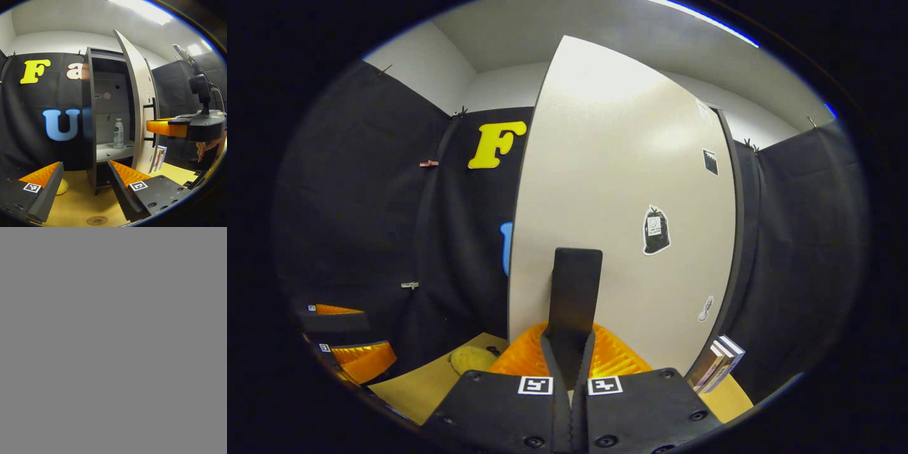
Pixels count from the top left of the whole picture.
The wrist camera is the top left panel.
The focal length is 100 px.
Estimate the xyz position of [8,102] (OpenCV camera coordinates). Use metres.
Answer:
(-0.883, -0.121, 0.505)

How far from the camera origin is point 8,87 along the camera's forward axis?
0.505m

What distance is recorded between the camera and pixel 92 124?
0.400m

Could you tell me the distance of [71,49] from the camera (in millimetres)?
910

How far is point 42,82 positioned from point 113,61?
26.07 inches

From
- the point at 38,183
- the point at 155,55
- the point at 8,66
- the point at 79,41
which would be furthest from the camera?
the point at 155,55

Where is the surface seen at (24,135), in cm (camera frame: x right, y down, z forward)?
(-72.0, 21.4, 57.4)

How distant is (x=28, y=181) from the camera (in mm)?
55

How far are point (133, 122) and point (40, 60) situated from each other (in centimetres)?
112.1

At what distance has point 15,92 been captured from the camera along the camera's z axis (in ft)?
1.808

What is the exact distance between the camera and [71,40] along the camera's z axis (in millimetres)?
928

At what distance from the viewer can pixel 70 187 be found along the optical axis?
0.479 metres

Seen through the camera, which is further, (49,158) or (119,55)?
(49,158)

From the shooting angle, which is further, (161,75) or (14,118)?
(161,75)

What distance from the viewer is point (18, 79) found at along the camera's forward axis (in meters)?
0.568

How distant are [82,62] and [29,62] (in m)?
0.593

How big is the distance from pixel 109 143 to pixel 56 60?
1.047 m
